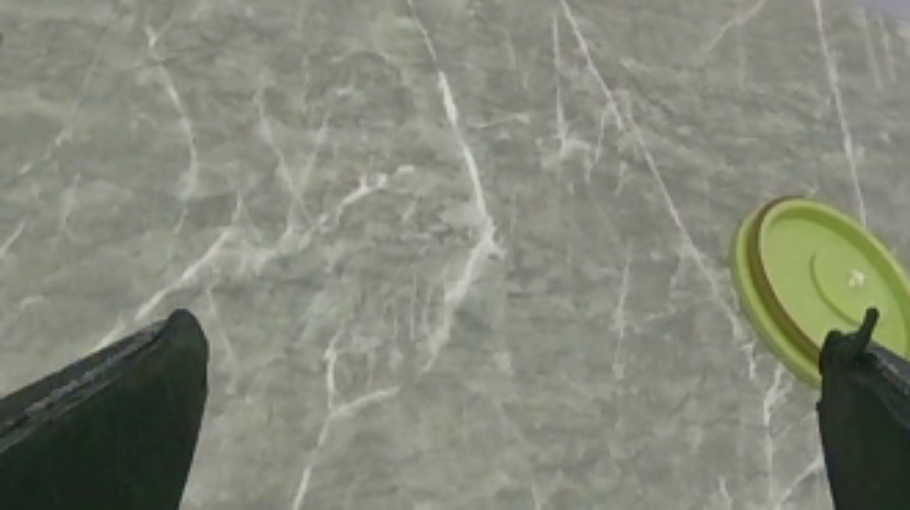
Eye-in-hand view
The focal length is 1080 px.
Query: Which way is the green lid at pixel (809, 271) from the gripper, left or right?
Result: right
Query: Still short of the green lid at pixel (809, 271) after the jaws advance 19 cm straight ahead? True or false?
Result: true
